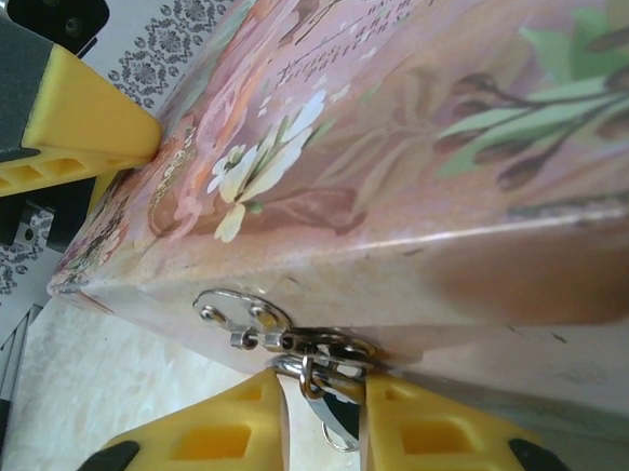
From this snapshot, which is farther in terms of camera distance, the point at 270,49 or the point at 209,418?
the point at 270,49

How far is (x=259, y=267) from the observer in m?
0.061

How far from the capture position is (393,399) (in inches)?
3.17

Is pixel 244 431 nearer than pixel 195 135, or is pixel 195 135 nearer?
pixel 244 431

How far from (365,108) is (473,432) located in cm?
5.3

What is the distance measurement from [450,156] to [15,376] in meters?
0.567

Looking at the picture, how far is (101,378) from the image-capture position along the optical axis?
0.298m

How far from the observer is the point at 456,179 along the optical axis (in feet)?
0.135

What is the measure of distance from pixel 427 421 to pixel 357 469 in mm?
68

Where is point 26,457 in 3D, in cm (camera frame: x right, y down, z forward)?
(-21.2, 16.4, 31.3)

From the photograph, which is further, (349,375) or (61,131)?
(61,131)

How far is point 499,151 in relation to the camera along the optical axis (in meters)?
0.039

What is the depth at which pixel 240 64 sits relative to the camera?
0.134 m

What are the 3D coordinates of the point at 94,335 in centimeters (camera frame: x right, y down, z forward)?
(-18.5, 8.4, 35.8)

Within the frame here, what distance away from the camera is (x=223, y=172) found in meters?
0.092

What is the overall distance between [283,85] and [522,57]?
0.060 meters

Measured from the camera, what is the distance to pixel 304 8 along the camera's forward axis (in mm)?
118

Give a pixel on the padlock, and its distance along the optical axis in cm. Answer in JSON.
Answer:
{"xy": [339, 409], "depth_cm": 10.5}
